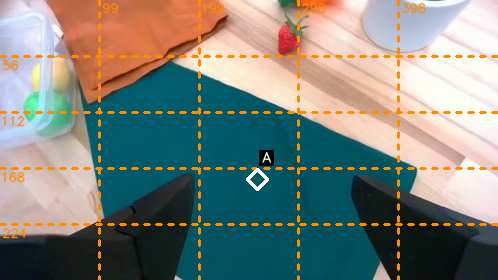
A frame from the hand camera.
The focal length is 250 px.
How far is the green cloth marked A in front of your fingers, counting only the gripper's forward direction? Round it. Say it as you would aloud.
sixteen centimetres
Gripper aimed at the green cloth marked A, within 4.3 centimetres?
nope
